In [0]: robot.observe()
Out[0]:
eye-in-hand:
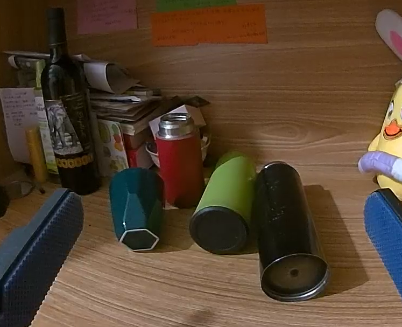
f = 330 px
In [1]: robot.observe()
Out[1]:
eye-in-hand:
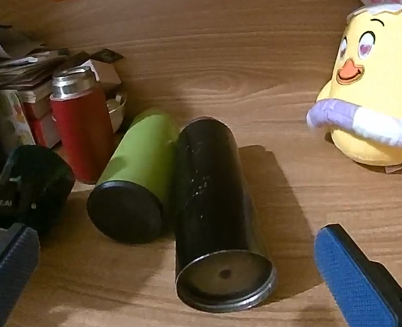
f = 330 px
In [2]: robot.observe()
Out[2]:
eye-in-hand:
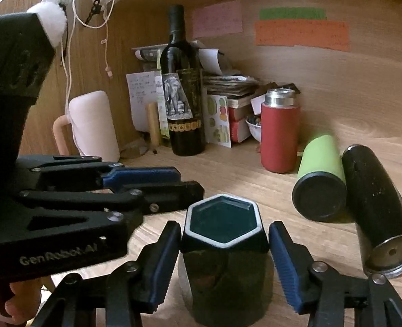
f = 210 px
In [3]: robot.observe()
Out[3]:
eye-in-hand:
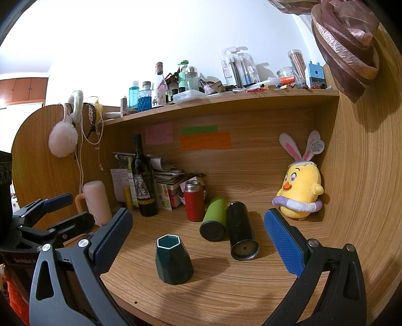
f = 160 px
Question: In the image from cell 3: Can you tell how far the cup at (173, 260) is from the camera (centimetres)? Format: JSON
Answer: {"value_cm": 23.2}

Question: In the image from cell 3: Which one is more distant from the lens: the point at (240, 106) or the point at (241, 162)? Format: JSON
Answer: {"value": "point at (241, 162)"}

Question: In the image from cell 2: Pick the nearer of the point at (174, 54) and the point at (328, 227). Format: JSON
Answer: {"value": "point at (328, 227)"}

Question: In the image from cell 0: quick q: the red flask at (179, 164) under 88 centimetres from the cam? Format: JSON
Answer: {"value": true}

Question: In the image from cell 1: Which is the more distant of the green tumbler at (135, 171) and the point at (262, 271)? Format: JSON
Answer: {"value": "green tumbler at (135, 171)"}

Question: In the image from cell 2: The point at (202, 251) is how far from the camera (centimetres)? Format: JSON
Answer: {"value_cm": 10.0}

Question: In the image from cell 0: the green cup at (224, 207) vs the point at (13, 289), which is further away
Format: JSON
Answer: {"value": "green cup at (224, 207)"}

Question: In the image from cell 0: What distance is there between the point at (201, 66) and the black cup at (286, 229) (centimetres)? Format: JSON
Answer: {"value_cm": 35.7}

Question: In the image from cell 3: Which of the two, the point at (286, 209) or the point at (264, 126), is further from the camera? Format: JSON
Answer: {"value": "point at (264, 126)"}

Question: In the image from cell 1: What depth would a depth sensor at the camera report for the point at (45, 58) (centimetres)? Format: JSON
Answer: {"value_cm": 38.8}

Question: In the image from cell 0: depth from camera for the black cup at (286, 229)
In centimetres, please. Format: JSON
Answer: {"value_cm": 31.0}

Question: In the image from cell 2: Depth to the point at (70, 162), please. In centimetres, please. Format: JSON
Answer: {"value_cm": 13.8}

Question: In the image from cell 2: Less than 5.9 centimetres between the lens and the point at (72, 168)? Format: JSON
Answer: {"value": false}

